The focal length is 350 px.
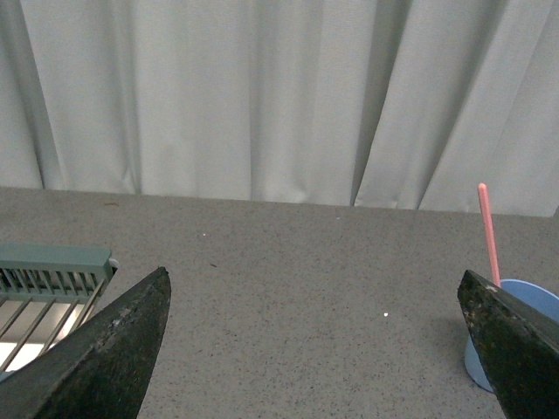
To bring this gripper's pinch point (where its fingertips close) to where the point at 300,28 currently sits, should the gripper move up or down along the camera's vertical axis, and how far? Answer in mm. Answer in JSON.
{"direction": "up", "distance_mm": 291}

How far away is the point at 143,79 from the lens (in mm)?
543

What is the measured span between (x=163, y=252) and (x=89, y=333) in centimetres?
47.9

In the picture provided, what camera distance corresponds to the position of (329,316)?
1.452 feet

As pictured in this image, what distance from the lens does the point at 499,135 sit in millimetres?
578

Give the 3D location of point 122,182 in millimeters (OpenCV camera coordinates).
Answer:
(-297, -61, 659)

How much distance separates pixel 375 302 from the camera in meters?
0.466

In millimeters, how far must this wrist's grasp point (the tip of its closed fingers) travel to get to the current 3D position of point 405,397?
333

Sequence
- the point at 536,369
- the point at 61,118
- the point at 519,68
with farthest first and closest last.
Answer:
the point at 61,118 > the point at 519,68 > the point at 536,369

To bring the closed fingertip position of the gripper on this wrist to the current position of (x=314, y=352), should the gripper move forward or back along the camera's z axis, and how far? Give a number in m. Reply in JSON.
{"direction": "forward", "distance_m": 0.296}

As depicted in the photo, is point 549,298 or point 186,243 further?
point 186,243

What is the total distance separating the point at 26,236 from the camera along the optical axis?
545 mm

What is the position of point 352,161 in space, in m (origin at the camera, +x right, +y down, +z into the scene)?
(0.127, -0.092, 0.607)

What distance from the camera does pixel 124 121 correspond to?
1.964 feet

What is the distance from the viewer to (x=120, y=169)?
0.647 metres

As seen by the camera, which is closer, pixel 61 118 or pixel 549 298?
pixel 549 298

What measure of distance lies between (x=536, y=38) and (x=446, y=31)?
0.127m

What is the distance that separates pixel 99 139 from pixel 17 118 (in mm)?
134

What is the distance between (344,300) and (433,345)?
0.118 metres

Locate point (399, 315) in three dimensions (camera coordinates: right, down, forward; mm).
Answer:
(156, 131, 451)

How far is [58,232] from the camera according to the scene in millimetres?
556

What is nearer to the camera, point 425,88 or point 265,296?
point 265,296

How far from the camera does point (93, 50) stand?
1.733ft

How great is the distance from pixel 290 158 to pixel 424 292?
306mm

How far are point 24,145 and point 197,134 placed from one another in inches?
12.42

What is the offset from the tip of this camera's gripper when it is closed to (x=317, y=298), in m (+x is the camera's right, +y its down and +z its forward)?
(0.042, 0.090, 0.365)

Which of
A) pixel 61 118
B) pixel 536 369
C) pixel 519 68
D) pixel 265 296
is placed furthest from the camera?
pixel 61 118
